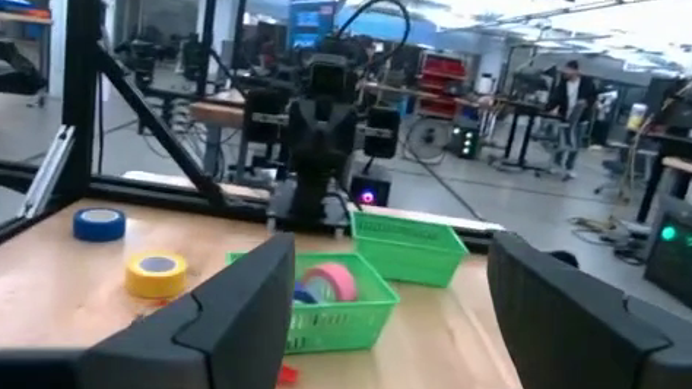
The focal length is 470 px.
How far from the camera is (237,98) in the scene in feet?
6.709

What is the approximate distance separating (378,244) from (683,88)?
3997 millimetres

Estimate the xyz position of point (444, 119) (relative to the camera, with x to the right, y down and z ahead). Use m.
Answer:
(1.005, -0.768, 4.788)

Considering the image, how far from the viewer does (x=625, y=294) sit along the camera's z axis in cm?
7.5

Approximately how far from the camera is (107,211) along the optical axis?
0.631m

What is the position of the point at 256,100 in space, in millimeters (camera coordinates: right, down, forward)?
(-110, -116, 578)

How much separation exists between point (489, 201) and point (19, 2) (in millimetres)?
4231

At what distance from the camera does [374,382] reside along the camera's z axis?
0.421 m

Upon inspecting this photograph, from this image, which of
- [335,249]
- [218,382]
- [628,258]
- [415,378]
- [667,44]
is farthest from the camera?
[667,44]

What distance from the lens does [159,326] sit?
64mm

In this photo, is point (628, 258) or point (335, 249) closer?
point (335, 249)

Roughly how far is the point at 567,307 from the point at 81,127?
76.7cm

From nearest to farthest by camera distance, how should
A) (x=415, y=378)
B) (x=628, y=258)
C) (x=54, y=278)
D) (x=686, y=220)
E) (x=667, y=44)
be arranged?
(x=415, y=378), (x=54, y=278), (x=686, y=220), (x=628, y=258), (x=667, y=44)

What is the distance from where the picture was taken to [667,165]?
333.7 centimetres

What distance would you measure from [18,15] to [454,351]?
4712 millimetres

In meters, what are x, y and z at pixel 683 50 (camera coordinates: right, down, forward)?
(3.276, -1.393, 4.451)

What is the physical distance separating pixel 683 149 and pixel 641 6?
6.000 feet

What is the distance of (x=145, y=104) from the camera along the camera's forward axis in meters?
0.702

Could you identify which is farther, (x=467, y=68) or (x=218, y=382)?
(x=467, y=68)

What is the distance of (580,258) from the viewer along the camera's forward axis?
3.290m

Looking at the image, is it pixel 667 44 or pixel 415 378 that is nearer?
pixel 415 378

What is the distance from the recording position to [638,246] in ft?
11.788

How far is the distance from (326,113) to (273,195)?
0.875 feet
